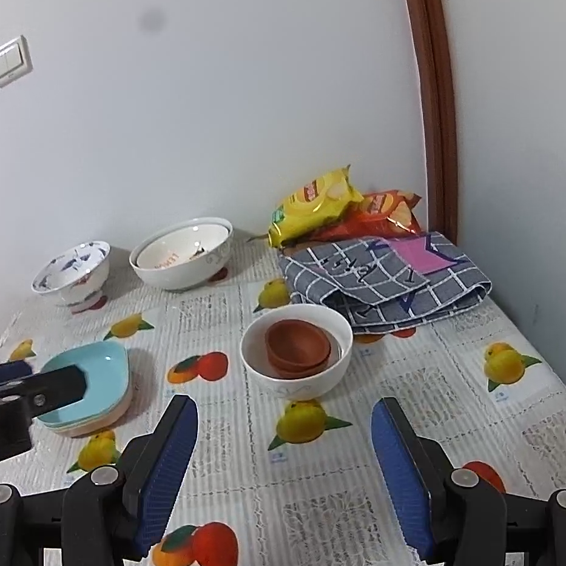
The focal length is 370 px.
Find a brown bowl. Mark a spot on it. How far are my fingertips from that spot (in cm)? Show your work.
Where the fingertips would meet: at (288, 412), depth: about 12.9 cm
Brown bowl: at (299, 349), depth: about 41.0 cm
Ahead = object depth - fingertip depth = 41.0 - 12.9 = 28.1 cm
Right of the fingertips: about 1.5 cm
Down from the fingertips: about 0.7 cm
Total distance = sqrt(ahead^2 + right^2 + down^2) = sqrt(28.1^2 + 1.5^2 + 0.7^2) = 28.1 cm
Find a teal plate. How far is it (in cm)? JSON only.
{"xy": [103, 362], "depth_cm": 48.6}
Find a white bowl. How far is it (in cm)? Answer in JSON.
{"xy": [326, 318], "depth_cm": 43.1}
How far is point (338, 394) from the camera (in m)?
0.407
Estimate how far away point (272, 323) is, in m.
0.446
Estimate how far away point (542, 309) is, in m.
0.518
